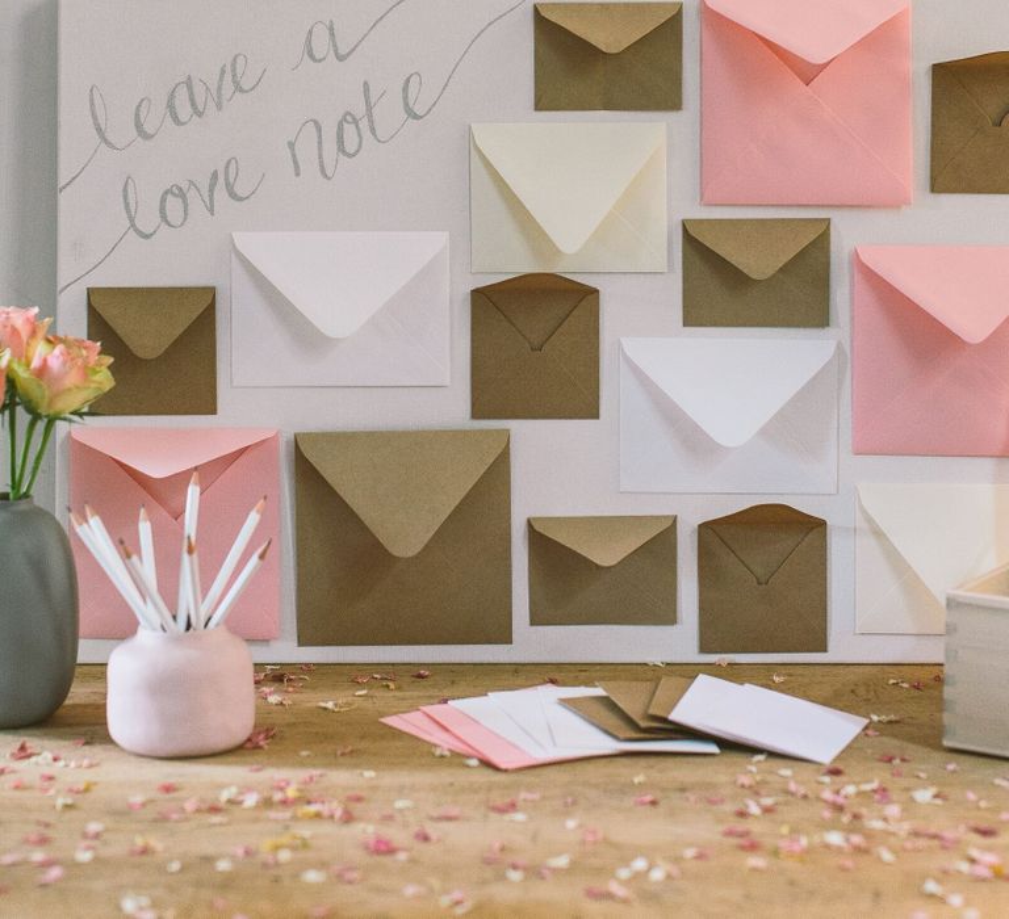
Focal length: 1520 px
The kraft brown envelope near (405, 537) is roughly sixteen centimetres across.
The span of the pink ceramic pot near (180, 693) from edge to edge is nine centimetres.
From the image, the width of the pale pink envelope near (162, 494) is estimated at sixteen centimetres.
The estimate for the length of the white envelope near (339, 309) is sixteen centimetres.
